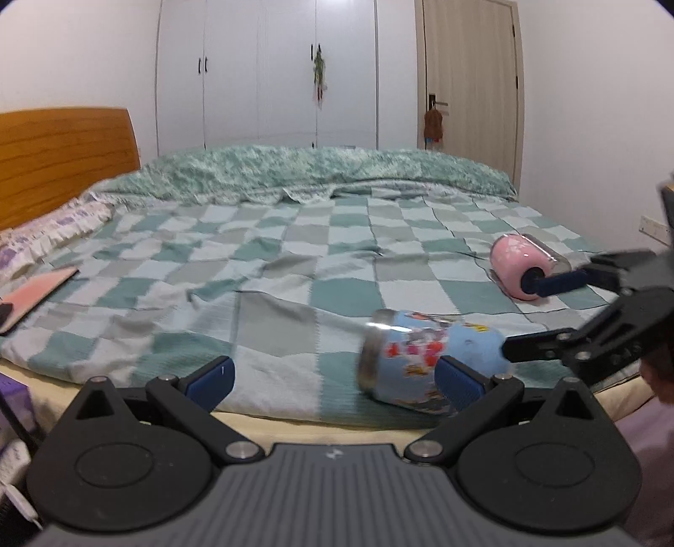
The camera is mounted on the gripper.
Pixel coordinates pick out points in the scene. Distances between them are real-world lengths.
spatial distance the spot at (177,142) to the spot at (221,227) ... 187 centimetres
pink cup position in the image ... (520,265)
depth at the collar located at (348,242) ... Can't see any collar
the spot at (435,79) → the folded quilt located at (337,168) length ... 157 centimetres
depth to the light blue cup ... 22 centimetres
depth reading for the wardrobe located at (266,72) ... 190 centimetres
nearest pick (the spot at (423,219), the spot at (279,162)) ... The spot at (423,219)
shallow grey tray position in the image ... Not visible
